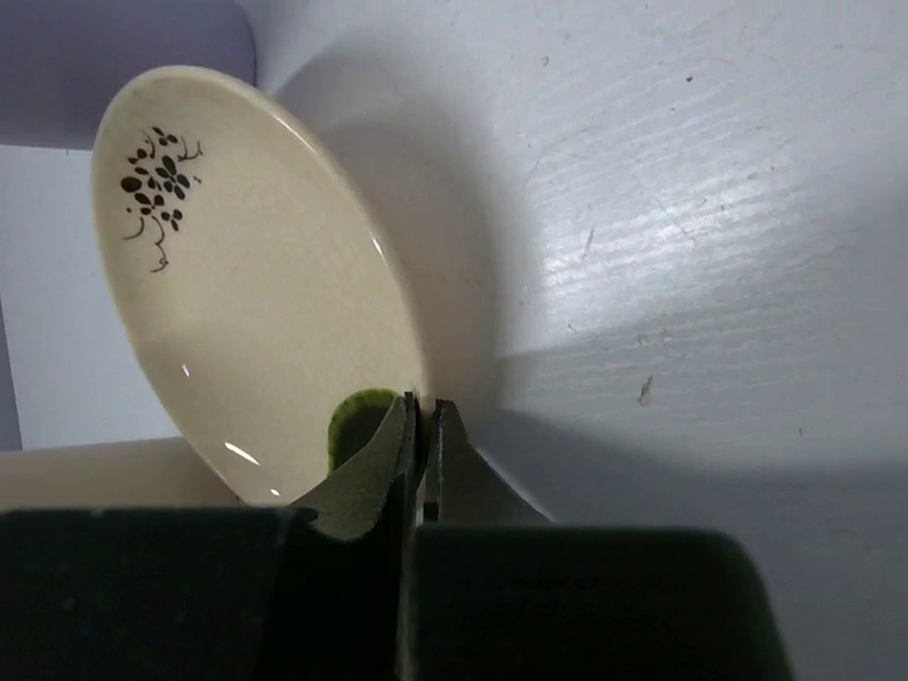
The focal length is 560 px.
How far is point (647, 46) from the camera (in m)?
0.117
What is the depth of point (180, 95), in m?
0.145
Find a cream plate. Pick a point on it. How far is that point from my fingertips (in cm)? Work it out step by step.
Where the fingertips would meet: pixel (429, 410), depth ≈ 14.9 cm
Cream plate: pixel (263, 301), depth ≈ 18.6 cm
Ahead = object depth - fingertip depth = 18.6 - 14.9 = 3.7 cm
Right of the fingertips ≈ -5.8 cm
Down from the fingertips ≈ -3.2 cm
Distance = √(ahead² + right² + down²) = √(3.7² + (-5.8)² + (-3.2)²) = 7.6 cm
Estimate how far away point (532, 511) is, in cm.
7.7
